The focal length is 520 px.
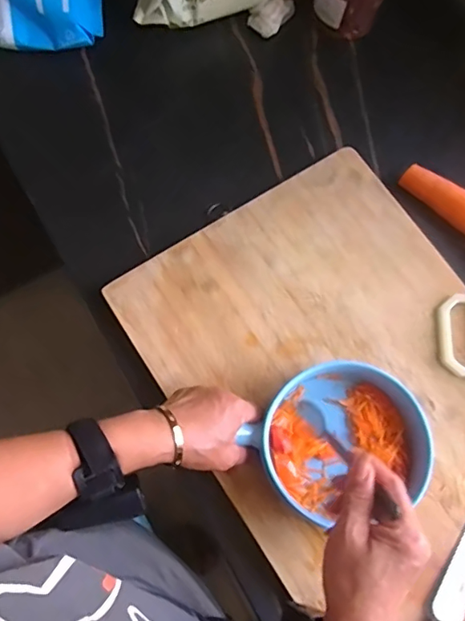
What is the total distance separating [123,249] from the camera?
575 millimetres

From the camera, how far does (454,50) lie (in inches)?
25.46

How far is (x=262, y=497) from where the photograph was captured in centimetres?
50.0

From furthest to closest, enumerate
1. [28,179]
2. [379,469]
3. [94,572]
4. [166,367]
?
1. [28,179]
2. [166,367]
3. [379,469]
4. [94,572]

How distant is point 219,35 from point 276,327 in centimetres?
39.3

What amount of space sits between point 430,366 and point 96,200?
16.30 inches

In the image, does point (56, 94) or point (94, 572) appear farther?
point (56, 94)

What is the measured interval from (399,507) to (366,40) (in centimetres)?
58.2

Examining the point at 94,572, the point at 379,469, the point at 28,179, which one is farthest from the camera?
the point at 28,179

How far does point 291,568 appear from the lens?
483mm

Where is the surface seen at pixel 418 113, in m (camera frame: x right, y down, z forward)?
(0.229, -0.244, 0.674)

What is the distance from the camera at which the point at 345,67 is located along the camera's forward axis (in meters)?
0.683

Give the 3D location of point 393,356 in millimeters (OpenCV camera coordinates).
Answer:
(168, 50, 556)

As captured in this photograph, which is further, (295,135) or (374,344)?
(295,135)

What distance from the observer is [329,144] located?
631mm

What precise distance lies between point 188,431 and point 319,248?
268 mm

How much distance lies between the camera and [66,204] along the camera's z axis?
60.3 centimetres

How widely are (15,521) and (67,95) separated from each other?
20.07 inches

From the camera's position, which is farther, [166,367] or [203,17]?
[203,17]

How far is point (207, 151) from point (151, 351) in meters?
0.257

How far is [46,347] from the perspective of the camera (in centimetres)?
119.6

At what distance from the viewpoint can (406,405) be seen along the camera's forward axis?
1.631 ft

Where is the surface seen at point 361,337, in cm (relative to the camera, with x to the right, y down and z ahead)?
(13.7, 3.0, 56.5)
